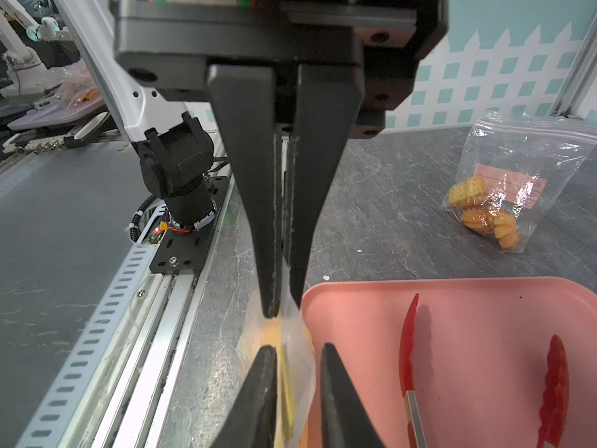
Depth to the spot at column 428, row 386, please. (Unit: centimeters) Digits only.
25
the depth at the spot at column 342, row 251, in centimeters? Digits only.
37
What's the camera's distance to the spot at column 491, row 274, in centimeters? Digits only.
32
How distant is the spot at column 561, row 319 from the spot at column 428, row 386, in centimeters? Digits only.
16
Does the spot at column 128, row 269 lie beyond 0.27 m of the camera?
Yes
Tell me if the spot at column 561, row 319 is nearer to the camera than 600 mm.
Yes
